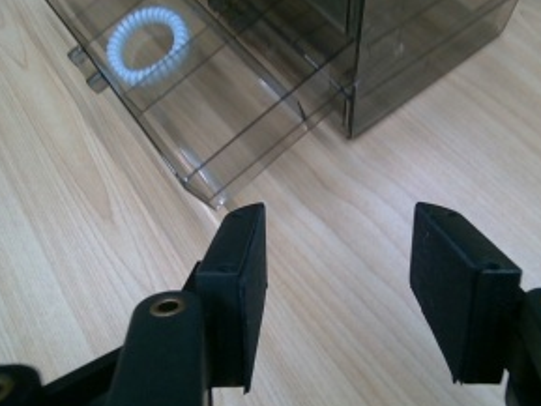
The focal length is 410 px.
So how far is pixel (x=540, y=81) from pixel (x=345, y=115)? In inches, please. 5.2 inches
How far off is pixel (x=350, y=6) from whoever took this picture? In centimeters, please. 16.3 centimeters
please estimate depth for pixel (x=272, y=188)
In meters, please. 0.232 meters
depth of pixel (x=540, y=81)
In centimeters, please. 24.0 centimeters
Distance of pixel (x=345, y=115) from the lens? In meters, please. 0.221 meters
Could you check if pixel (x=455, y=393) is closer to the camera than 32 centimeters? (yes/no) yes
